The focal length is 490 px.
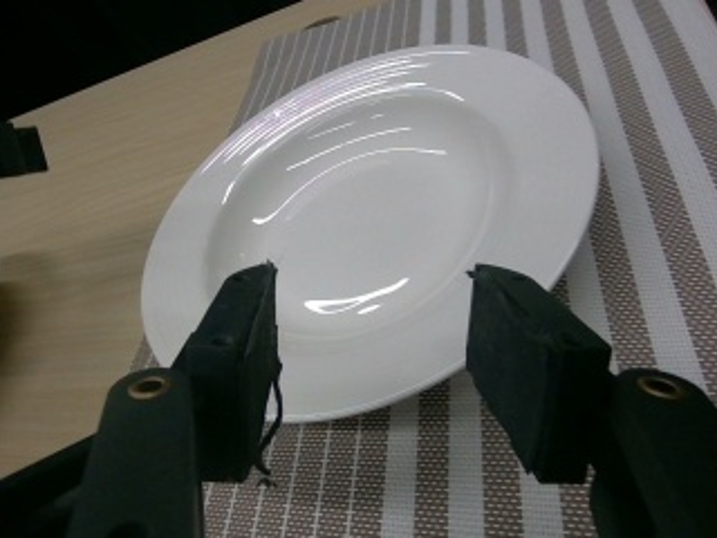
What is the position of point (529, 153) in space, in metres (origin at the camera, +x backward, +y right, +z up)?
(-0.201, 0.069, 0.047)

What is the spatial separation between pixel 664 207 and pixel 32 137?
10.93 inches

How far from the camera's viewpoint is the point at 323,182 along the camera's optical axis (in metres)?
0.281

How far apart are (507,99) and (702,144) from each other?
0.081 metres

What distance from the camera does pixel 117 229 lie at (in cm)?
35.5

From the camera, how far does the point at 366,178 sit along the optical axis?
0.883 ft

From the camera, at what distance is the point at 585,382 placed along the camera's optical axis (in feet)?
0.222

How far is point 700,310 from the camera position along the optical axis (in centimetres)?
17.1

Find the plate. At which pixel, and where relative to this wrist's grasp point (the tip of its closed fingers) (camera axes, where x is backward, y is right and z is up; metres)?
(384, 169), offset (-0.155, 0.011, 0.061)

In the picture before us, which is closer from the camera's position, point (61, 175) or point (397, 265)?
point (397, 265)

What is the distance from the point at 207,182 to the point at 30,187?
0.319 m

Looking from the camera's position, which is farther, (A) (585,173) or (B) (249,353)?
(A) (585,173)

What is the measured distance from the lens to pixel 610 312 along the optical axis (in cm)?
18.2

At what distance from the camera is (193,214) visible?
26.3 cm

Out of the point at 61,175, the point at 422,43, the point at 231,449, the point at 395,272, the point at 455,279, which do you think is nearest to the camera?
the point at 231,449

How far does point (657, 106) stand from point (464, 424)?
17.3 cm

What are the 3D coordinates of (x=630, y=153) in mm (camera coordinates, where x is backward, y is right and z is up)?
(-220, 119, 51)

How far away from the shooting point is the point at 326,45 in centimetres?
40.1
